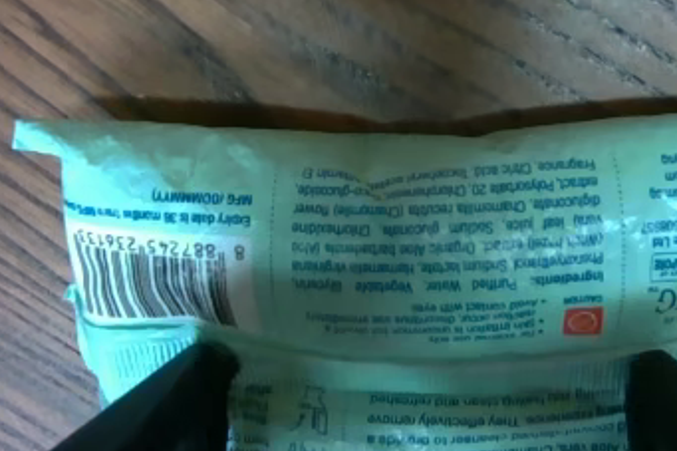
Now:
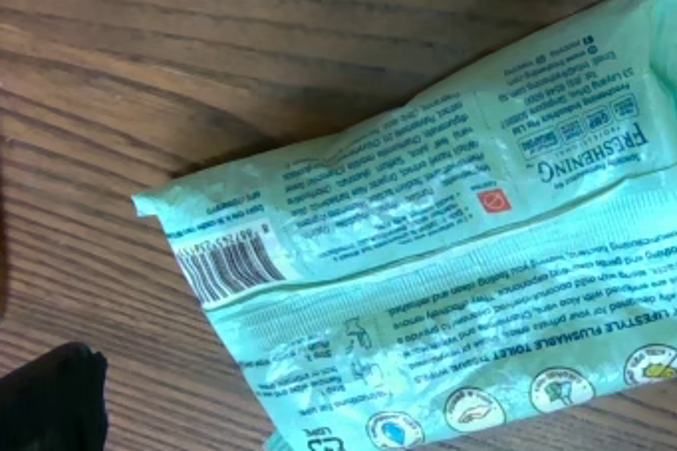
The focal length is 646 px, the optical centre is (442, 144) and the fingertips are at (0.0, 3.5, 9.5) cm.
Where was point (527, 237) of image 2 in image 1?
[593, 370]
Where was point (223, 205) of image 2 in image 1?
[184, 196]
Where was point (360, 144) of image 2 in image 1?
[434, 183]
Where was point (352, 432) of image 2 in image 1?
out of view
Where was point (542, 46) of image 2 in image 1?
out of view
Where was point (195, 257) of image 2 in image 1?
[103, 252]
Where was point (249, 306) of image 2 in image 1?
[161, 336]
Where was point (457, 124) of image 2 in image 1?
[583, 206]
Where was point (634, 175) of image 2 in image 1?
out of view
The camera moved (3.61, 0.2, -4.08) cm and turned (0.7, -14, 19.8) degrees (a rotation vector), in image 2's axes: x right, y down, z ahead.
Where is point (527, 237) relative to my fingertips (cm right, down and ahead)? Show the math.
In image 1: (593, 370)
Lens distortion: small
Corrected for the turn = (593, 370) rotated by (-0.7, 14, -19.8) degrees = (852, 303)
Shift in x = 852 − 527 = 325 px
Pixels from centre = 852 − 442 = 410 px
Depth = (focal length × move right − pixels from centre × move ahead) / shift = (646 × 3.61 − 410 × (-4.08)) / 325 = (2332.06 − (-1672.8)) / 325 = 4004.86 / 325 = 12.3 cm
Right of the camera = (x − centre x) × depth / focal length = (527 − 442) × 12.3 / 646 = 1.6 cm
Down from the camera = (y − centre y) × depth / focal length = (237 − 144) × 12.3 / 646 = 1.8 cm
Offset = (right, down, depth) − fingertips = (1.6, 1.8, 12.3) − (0.0, 3.5, 9.5) = (1.6, -1.7, 2.8) cm
Between the fingers? no
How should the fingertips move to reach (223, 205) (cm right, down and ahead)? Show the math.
In image 1: (184, 196)
Lens distortion: small
Corrected for the turn = (184, 196) rotated by (-0.7, 14, -19.8) degrees = (382, 254)
Shift in x = 382 − 223 = 159 px
Pixels from centre = 382 − 442 = -60 px
Depth = (focal length × move right − pixels from centre × move ahead) / shift = (646 × 3.61 − (-60) × (-4.08)) / 159 = (2332.06 − 244.8) / 159 = 2087.26 / 159 = 13.1 cm
Right of the camera = (x − centre x) × depth / focal length = (223 − 442) × 13.1 / 646 = -4.4 cm
Down from the camera = (y − centre y) × depth / focal length = (205 − 144) × 13.1 / 646 = 1.2 cm
Offset = (right, down, depth) − fingertips = (-4.4, 1.2, 13.1) − (0.0, 3.5, 9.5) = (-4.4, -2.3, 3.6) cm
Between the fingers? no
